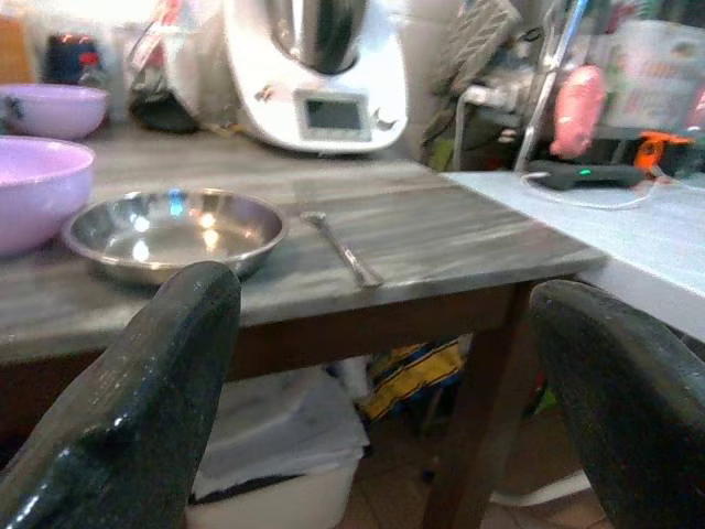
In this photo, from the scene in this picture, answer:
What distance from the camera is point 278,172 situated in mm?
590

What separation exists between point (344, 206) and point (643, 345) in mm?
437

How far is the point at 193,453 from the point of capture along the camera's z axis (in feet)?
0.250

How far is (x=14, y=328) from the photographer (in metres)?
0.249

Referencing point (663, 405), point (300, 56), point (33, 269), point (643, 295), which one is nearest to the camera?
point (663, 405)

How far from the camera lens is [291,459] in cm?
72.2

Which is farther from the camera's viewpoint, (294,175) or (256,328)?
(294,175)

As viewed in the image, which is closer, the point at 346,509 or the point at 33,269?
the point at 33,269

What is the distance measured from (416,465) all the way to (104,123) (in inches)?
35.78

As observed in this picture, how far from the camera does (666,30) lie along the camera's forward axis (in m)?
0.783

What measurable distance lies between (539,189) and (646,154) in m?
0.315

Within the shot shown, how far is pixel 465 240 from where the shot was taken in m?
0.440

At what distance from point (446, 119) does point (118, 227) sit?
0.756 meters

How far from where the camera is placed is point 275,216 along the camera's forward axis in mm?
369

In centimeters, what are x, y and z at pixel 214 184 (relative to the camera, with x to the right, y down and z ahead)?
(-16.4, -9.1, 51.3)

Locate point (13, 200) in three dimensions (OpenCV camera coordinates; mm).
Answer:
(-215, -40, 278)

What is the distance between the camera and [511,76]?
82.7 centimetres

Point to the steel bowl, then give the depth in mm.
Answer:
[170,231], 359 mm
